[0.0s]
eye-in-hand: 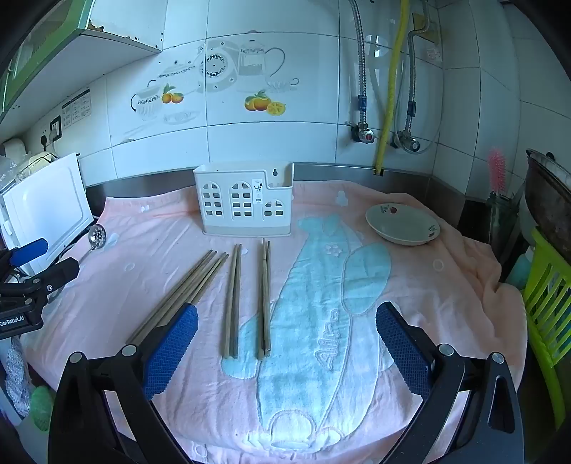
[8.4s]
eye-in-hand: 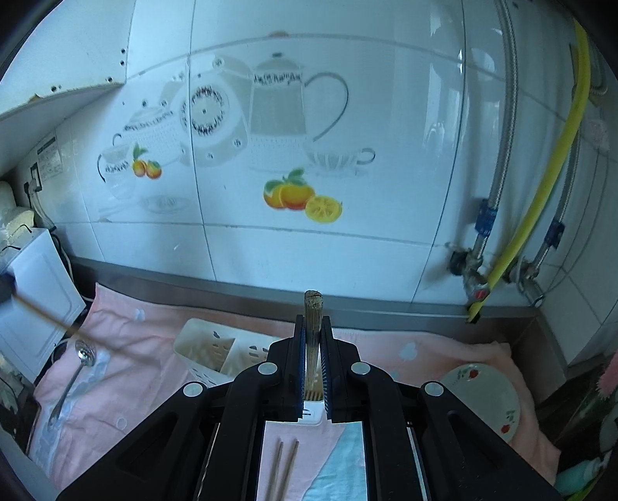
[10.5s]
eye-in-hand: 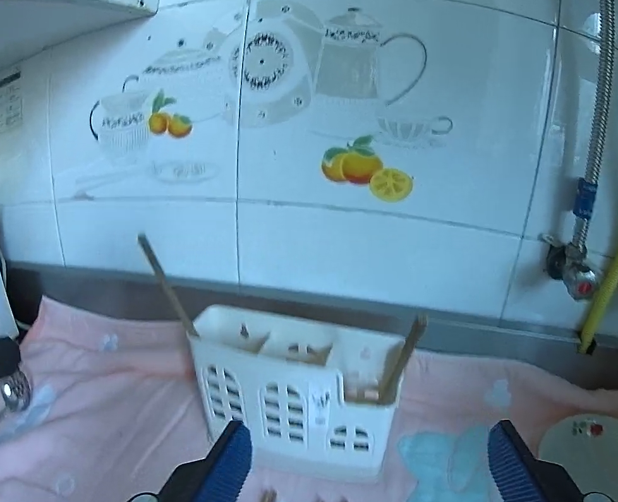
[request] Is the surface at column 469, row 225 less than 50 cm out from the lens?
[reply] Yes
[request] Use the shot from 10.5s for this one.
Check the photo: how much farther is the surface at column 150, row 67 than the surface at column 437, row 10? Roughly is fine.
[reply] 9 cm
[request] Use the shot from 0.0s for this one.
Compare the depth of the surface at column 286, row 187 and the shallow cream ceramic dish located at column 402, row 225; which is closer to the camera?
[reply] The surface at column 286, row 187
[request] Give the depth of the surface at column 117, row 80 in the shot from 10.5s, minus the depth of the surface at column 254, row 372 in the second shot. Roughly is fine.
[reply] 36 cm
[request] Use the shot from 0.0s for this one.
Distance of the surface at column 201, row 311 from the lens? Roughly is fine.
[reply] 29 cm
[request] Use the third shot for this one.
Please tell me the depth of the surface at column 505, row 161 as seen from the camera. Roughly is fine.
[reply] 37 cm
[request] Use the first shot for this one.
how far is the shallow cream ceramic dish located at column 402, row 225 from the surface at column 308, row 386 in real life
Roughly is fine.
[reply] 43 cm
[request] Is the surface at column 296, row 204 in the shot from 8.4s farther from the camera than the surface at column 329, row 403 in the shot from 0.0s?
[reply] Yes
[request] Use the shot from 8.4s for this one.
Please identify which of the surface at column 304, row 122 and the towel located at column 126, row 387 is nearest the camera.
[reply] The surface at column 304, row 122
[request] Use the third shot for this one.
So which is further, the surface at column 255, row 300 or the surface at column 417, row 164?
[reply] The surface at column 255, row 300
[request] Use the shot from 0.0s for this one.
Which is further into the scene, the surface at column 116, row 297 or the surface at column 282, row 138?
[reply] The surface at column 282, row 138
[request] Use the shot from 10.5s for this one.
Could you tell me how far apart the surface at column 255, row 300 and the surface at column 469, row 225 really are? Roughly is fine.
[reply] 26 cm
